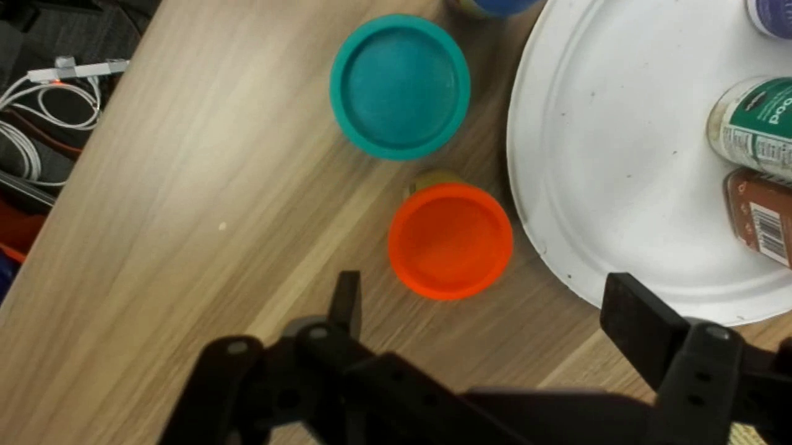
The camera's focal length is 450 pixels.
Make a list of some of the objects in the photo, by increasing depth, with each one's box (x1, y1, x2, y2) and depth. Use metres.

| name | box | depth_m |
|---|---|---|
| teal lid jar | [330, 15, 471, 160] | 0.168 |
| green label jar | [707, 77, 792, 179] | 0.196 |
| brown box with barcode | [726, 168, 792, 267] | 0.210 |
| white round tray | [507, 0, 792, 324] | 0.230 |
| white cable | [0, 76, 101, 187] | 1.307 |

